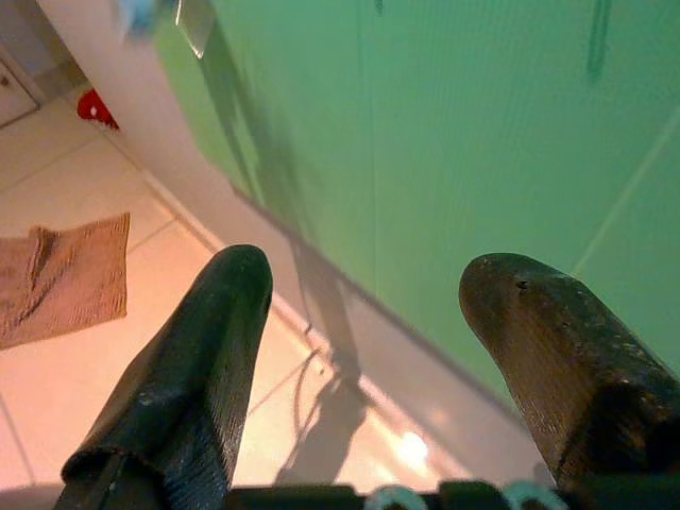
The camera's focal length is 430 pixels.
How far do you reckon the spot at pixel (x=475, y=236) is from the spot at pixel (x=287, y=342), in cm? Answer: 70.4 cm
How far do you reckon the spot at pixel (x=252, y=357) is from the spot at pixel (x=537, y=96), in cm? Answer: 12.7 cm
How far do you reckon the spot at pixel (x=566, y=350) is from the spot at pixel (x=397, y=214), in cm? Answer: 19.2 cm
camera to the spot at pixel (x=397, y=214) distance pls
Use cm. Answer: 25.3 cm
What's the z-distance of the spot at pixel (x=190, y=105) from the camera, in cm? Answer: 43.9 cm
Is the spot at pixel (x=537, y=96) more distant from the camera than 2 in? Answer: yes
